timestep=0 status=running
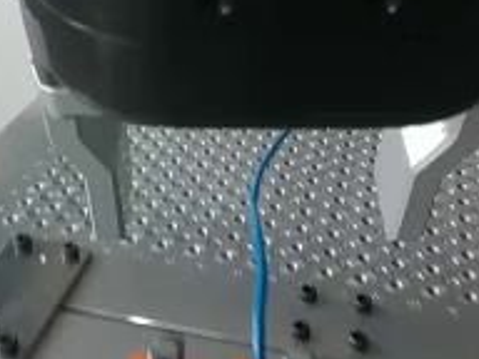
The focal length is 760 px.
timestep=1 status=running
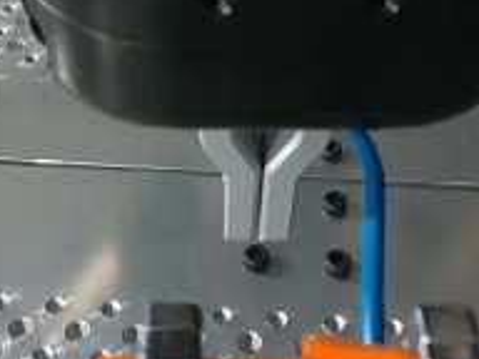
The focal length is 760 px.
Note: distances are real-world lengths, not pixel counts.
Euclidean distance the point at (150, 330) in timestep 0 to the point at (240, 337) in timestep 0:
0.047 meters
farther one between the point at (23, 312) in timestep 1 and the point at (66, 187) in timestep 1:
the point at (66, 187) in timestep 1
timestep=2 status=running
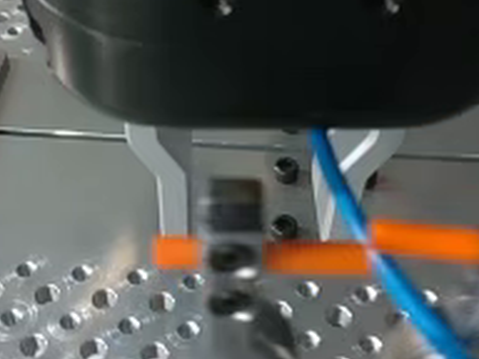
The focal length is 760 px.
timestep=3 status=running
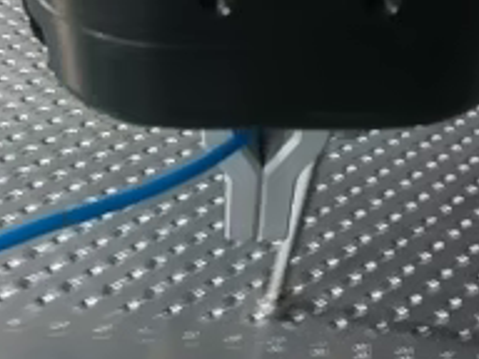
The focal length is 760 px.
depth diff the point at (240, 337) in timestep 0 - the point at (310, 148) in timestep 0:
-0.177 meters
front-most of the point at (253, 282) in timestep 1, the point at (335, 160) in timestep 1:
the point at (253, 282) in timestep 1
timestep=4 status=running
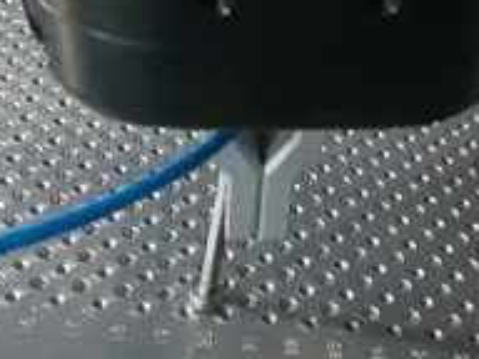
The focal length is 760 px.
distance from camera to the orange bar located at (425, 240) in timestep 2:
0.072 meters
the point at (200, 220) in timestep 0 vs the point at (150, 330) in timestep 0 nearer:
the point at (150, 330) in timestep 0
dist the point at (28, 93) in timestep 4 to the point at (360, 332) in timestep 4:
0.251 meters
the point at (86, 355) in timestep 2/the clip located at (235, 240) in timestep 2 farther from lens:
the point at (86, 355) in timestep 2
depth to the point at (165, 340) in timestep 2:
0.249 meters
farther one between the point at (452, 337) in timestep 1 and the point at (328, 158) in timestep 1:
the point at (328, 158) in timestep 1
